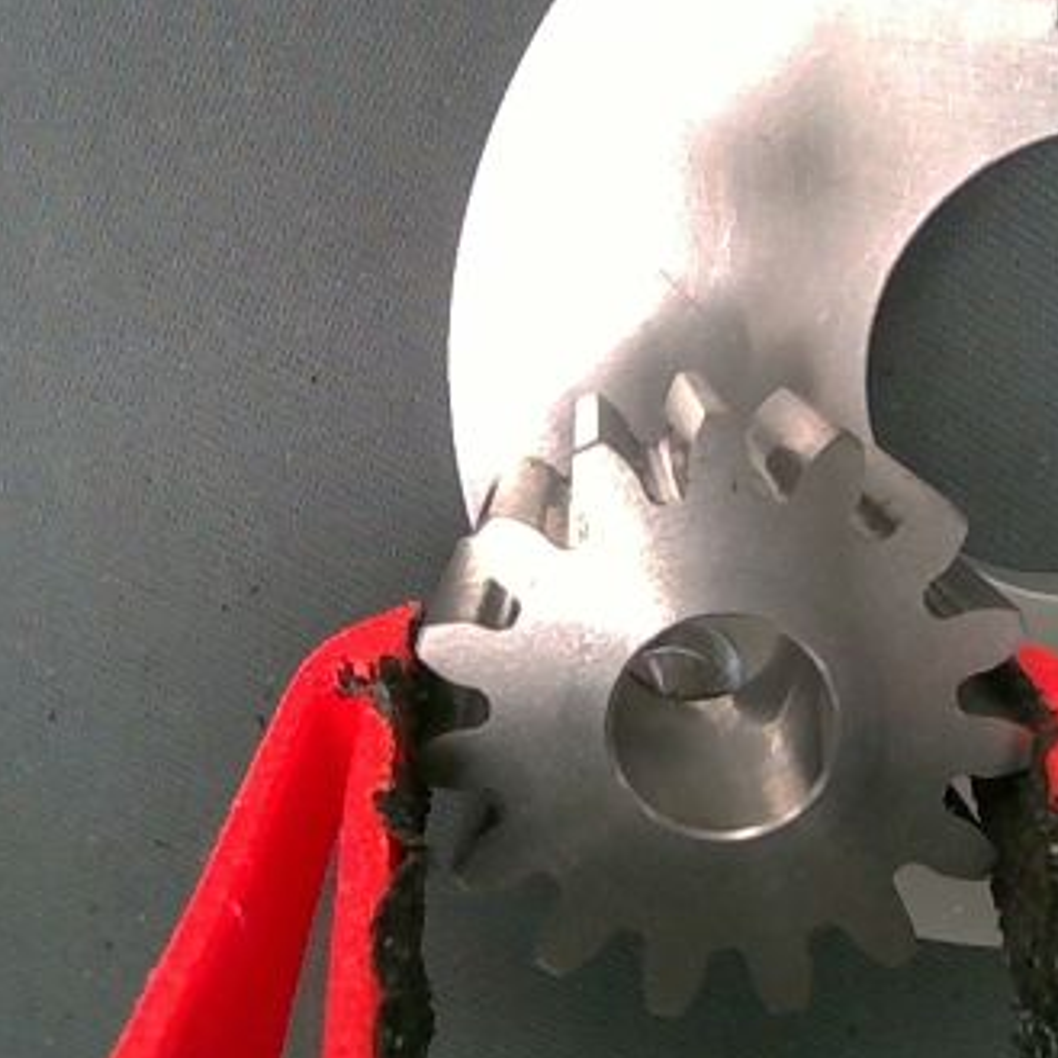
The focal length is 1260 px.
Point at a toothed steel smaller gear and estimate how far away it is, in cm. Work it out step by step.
Position in the image: (773, 792)
Edges: (494, 492), (895, 878)
Size in the image = √((895 - 494)² + (878 - 492)²) = 557 px
Actual size ≈ 3.8 cm
Depth = focal length × actual size / size in the image = 1260 × 3.8 / 557 = 8.6 cm
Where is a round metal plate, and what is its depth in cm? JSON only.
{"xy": [795, 46], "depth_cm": 12.7}
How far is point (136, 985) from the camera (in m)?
0.154
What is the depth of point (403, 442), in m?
0.141
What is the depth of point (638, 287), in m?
0.132
